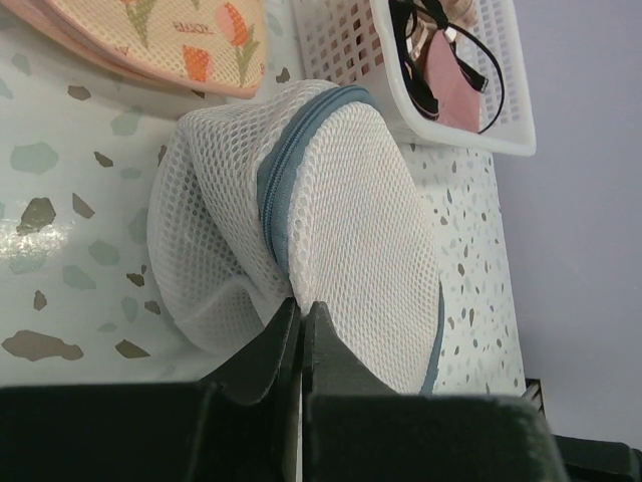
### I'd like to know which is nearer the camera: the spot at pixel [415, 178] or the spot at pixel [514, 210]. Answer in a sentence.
When the spot at pixel [415, 178] and the spot at pixel [514, 210] are compared by distance to the camera, the closer is the spot at pixel [415, 178].

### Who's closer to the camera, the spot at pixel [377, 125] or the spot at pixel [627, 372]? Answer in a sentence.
Measured from the camera, the closer of the spot at pixel [377, 125] and the spot at pixel [627, 372] is the spot at pixel [377, 125].

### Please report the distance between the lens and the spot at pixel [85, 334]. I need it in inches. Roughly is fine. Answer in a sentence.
In camera coordinates, the spot at pixel [85, 334] has a depth of 7 inches.

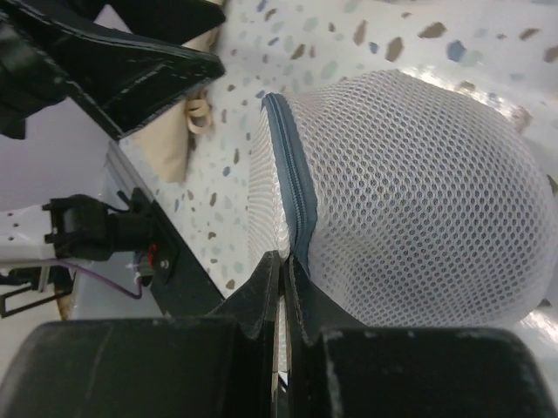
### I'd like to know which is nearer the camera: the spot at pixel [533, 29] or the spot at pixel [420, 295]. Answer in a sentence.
When the spot at pixel [533, 29] and the spot at pixel [420, 295] are compared by distance to the camera, the closer is the spot at pixel [420, 295].

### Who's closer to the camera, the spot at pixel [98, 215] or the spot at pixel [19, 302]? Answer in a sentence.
Measured from the camera, the closer of the spot at pixel [98, 215] and the spot at pixel [19, 302] is the spot at pixel [98, 215].

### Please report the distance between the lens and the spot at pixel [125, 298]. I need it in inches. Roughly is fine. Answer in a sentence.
In camera coordinates, the spot at pixel [125, 298] has a depth of 26 inches.

